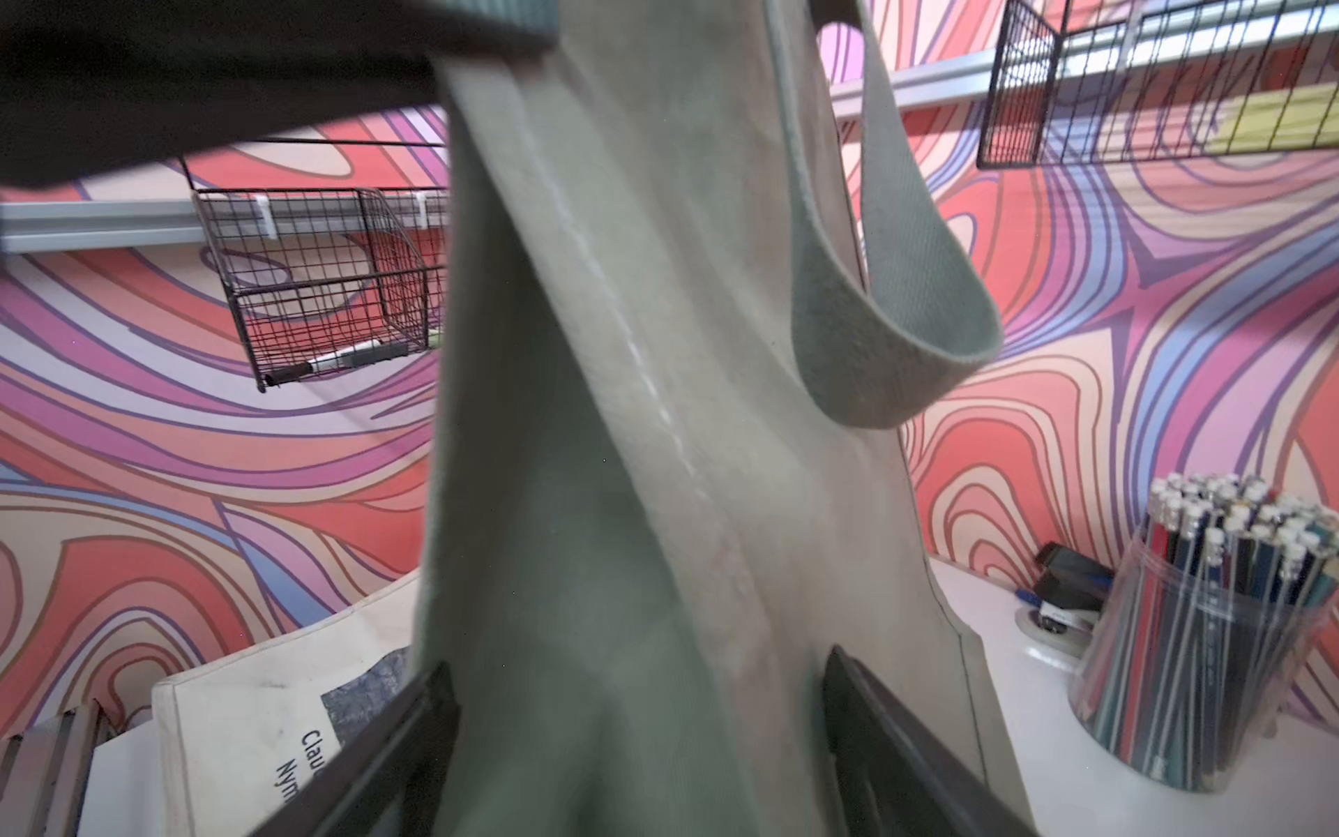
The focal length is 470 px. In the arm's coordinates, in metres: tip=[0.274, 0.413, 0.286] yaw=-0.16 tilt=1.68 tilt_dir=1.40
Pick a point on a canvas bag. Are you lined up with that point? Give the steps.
Canvas bag: pixel (602, 388)
Spot straight below the gripper: (650, 685)
Offset right in the image ~ -0.005 m
Offset up in the image ~ -0.005 m, after correcting for the viewing angle (in raw pixels, the point is above the landing spot)
Image right, in the arm's axes = (cos(yaw), sin(yaw)) = (cos(-0.16), sin(-0.16)) = (0.987, -0.159)
Image up, in the arm's axes = (-sin(yaw), cos(yaw)) = (0.159, 0.987)
Move = offset right * image right + offset up * image up = -0.005 * (0.987, -0.159) + (-0.005) * (0.159, 0.987) = (-0.006, -0.004) m
Target = tip + move = (0.274, 0.413) + (-0.006, -0.004) = (0.268, 0.409) m
Length of the move = sqrt((-0.006)**2 + (-0.004)**2) = 0.007 m
Lined up (within 0.02 m)? 0.007 < 0.02, so yes
